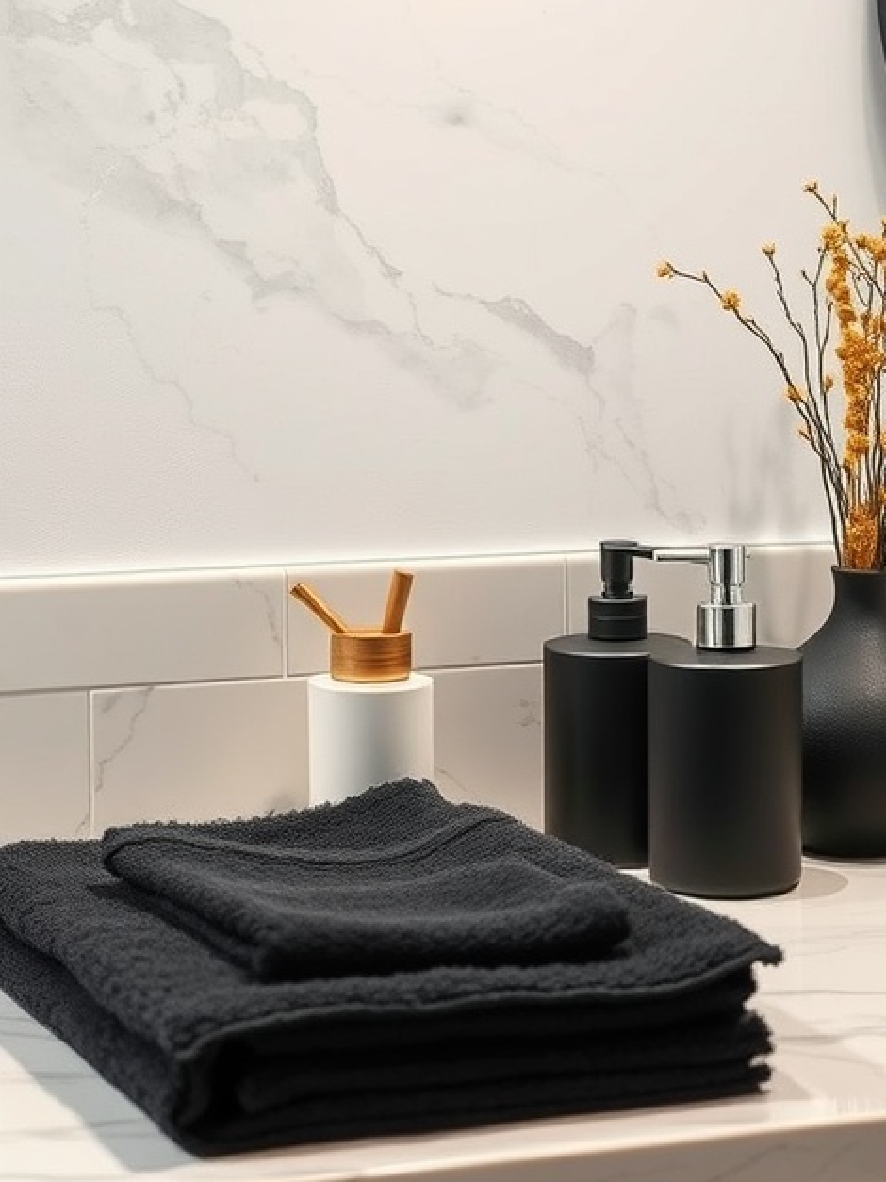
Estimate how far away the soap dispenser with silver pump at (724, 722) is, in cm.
114.5
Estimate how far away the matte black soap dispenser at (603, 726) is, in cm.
123.3
